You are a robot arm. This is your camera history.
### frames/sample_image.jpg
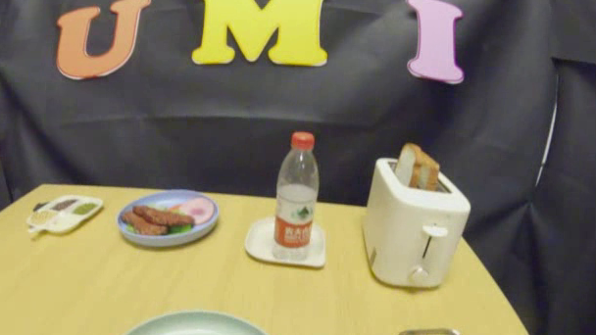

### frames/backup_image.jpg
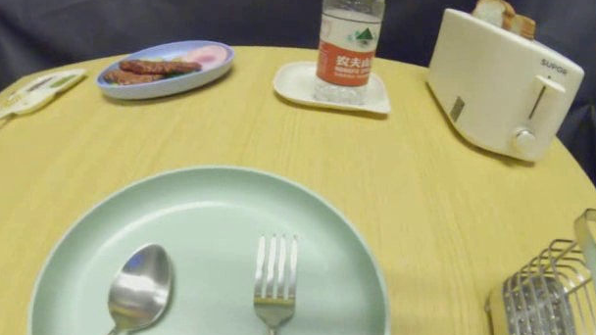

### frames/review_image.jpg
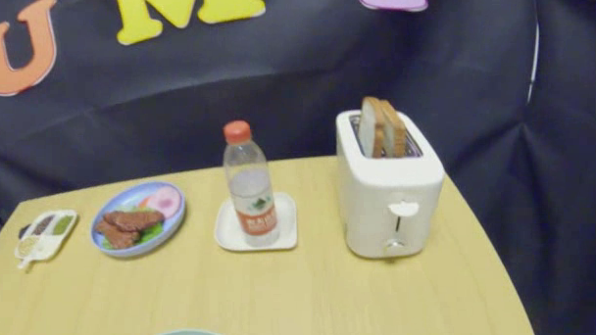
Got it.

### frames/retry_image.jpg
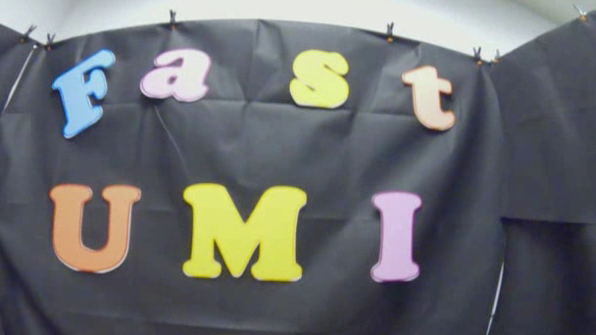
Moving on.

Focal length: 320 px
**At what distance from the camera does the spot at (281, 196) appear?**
34.8 in.

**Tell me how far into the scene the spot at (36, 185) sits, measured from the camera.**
30.2 in.

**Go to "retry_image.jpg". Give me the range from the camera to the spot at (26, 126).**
31.9 in.

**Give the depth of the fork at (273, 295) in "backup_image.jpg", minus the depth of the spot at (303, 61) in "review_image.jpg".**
-20.4 in.

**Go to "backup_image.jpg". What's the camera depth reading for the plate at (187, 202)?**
8.1 in.

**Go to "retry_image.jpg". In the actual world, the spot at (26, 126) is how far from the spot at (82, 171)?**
14.3 in.

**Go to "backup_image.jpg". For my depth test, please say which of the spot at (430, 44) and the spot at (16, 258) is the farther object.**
The spot at (430, 44).

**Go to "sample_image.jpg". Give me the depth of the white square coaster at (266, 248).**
19.9 in.

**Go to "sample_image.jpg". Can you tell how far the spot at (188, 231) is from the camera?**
19.6 in.

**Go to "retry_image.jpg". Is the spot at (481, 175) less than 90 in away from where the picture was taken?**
Yes.

